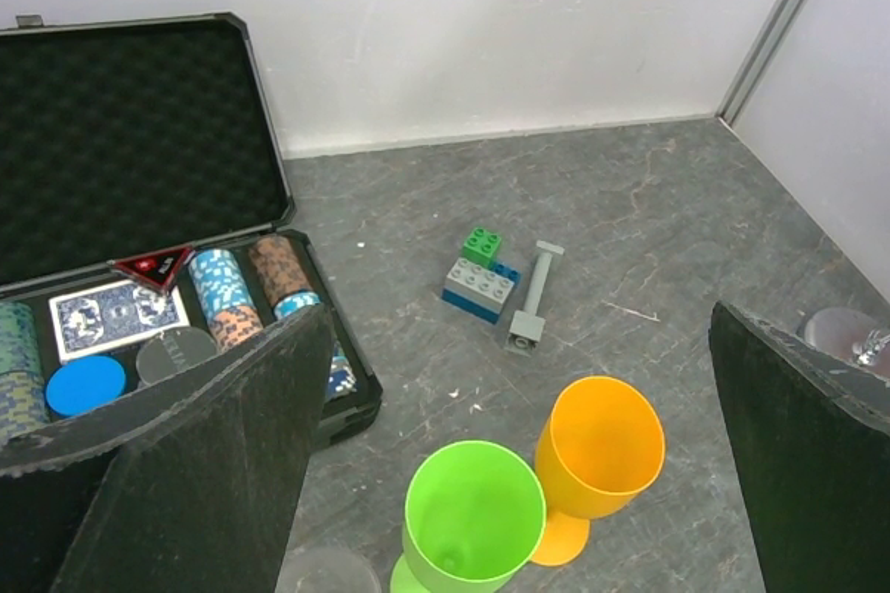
Would the orange cup near x=603, y=445 survive a crop that discards everything to the left of the gripper?
yes
Suppose a half-photo thumbnail must exclude the orange cup near x=603, y=445. Which half, right or left, should it show?
left
